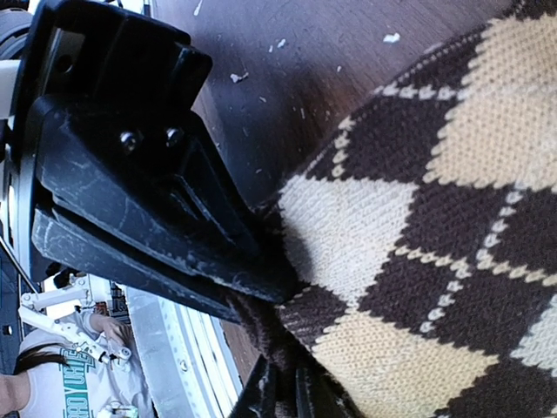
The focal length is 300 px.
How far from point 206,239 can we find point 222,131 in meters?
0.09

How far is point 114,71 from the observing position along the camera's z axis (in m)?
0.08

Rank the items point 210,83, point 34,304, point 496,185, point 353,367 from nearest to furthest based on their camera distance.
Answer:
1. point 496,185
2. point 353,367
3. point 210,83
4. point 34,304

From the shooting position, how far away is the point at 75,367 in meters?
0.67

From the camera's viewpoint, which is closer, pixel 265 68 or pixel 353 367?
pixel 353 367

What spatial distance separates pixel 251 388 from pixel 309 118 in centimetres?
8.2

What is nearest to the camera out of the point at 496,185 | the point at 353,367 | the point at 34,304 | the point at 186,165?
the point at 496,185

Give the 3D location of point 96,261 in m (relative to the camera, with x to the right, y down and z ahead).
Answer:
(-0.055, 0.016, 0.074)

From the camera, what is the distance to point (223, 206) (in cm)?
9.7

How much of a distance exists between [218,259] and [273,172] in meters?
0.05

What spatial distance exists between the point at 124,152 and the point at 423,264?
0.08 meters

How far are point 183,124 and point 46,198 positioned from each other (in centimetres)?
5.4

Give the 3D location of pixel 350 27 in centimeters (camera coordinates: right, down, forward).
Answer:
(2.0, -5.3, 7.5)

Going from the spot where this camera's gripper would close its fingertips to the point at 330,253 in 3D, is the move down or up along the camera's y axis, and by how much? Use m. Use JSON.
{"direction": "up", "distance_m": 0.042}

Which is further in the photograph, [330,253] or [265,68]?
[265,68]

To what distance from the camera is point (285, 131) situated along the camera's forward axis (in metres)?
0.10

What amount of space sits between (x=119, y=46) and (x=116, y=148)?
43 millimetres

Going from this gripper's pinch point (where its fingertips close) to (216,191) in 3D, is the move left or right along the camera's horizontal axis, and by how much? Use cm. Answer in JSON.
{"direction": "left", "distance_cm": 2.4}

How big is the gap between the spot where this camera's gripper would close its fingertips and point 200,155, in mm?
80

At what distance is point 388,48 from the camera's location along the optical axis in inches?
2.60

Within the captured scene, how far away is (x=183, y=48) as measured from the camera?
95 millimetres

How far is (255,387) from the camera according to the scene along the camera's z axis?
0.227 ft

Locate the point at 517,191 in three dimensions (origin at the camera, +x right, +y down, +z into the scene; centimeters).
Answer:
(4.1, -0.3, 4.1)

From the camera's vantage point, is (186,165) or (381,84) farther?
(186,165)

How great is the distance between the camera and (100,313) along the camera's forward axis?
808 mm

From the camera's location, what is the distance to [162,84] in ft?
0.33

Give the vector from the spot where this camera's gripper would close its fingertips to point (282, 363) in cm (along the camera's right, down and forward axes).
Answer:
(-0.2, -1.0, -1.6)
